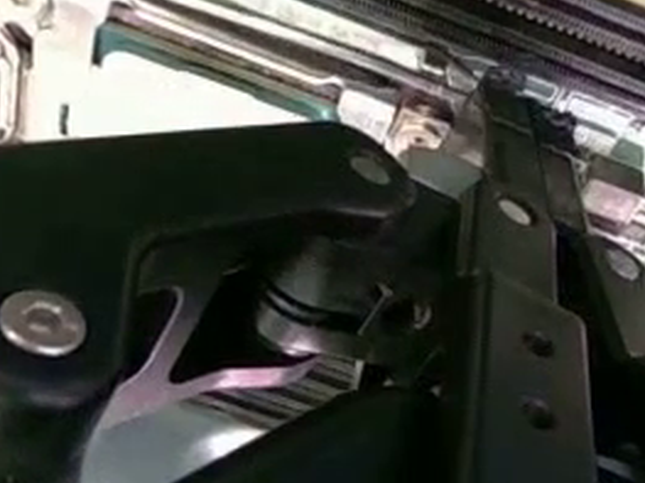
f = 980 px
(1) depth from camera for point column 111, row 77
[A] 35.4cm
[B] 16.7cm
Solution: B
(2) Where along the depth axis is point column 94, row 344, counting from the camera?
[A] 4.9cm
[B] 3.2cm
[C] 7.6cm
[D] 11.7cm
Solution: C
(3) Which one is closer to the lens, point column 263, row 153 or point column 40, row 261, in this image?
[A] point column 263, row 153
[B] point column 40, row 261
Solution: B
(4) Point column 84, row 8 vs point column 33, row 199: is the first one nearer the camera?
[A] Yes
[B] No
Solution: B
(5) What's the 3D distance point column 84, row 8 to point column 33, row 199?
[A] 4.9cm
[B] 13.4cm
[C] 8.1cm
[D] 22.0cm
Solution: C
